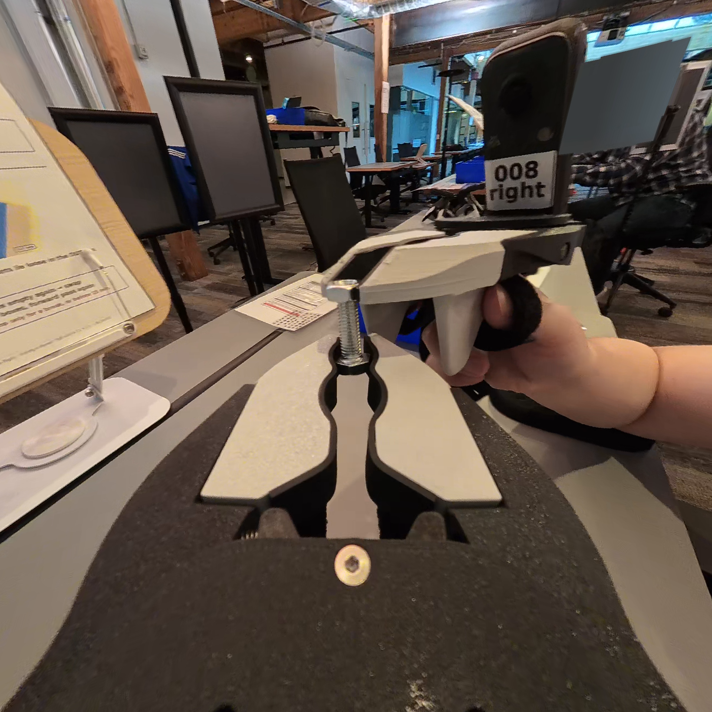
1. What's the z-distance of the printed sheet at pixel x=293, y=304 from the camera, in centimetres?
It's about 70.5 cm away.
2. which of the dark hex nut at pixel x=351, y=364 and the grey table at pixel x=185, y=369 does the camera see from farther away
The grey table is deeper.
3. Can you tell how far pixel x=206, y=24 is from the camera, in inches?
About 165.7 in from the camera.
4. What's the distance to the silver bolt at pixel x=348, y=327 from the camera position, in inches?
It's 4.3 in away.
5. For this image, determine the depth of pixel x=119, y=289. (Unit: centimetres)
35.0 cm from the camera.
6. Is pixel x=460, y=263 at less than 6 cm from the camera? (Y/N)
N
